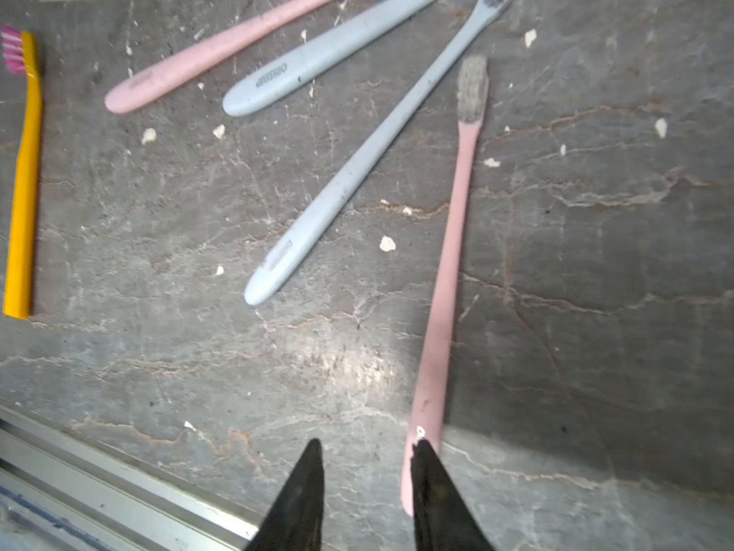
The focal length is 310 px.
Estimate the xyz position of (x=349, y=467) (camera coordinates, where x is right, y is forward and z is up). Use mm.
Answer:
(-9, 158, -91)

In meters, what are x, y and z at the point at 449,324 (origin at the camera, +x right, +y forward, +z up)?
(0.037, 0.138, -0.021)

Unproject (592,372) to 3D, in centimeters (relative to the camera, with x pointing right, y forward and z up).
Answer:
(9.2, 12.3, -3.6)

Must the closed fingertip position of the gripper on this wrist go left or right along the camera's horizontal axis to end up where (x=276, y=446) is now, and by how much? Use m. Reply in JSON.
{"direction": "left", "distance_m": 0.052}

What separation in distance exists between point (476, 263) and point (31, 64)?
30.4 cm

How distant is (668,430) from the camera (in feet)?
0.381

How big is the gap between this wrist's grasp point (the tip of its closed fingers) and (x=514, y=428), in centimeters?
7.3

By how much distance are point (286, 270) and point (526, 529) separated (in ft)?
0.504

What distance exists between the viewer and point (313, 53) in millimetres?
148

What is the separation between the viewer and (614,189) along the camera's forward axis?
118 millimetres

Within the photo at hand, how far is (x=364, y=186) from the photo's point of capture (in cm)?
14.9

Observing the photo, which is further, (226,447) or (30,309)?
(30,309)

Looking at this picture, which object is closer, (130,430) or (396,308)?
(396,308)

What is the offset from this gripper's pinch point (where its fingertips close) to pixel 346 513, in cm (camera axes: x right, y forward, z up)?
(-1.3, 6.4, -6.4)

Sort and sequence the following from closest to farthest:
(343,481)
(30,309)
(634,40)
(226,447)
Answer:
(634,40)
(343,481)
(226,447)
(30,309)

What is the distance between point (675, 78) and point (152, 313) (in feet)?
0.902

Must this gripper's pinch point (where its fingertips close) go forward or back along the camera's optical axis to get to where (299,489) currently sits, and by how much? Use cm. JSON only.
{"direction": "back", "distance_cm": 2.3}

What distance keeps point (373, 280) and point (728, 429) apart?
0.144 m

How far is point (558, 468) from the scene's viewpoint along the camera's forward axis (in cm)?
12.8

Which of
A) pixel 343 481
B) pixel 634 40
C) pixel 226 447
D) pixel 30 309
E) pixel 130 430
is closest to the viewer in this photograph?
pixel 634 40

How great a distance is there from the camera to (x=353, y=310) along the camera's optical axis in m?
0.153

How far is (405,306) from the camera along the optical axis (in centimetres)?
14.5

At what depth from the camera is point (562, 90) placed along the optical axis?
122mm

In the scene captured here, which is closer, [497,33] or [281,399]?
[497,33]

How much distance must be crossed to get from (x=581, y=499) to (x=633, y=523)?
0.019 metres

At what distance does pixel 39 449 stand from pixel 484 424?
321mm

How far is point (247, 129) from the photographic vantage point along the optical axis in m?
0.168
